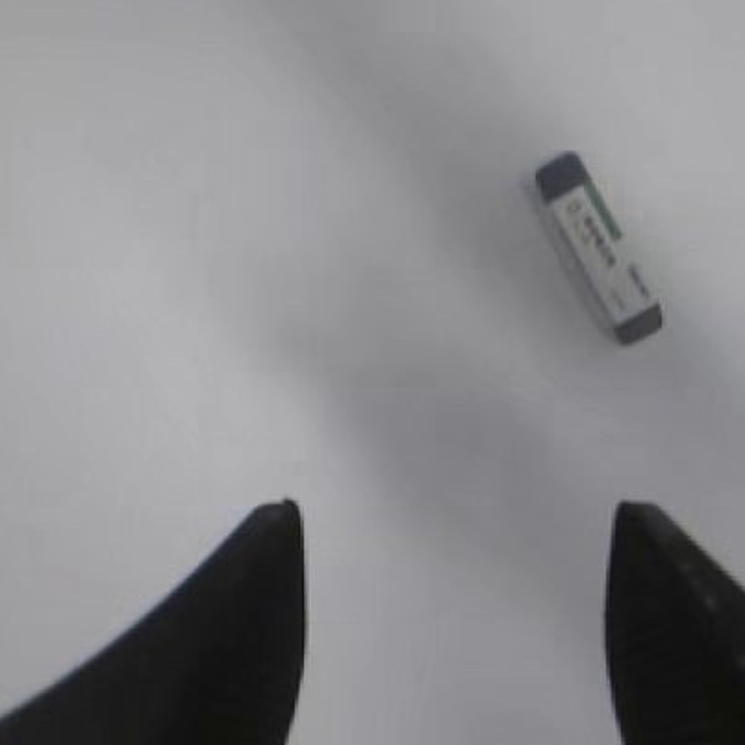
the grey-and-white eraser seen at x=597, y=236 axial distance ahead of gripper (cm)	18
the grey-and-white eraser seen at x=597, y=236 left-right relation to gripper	right
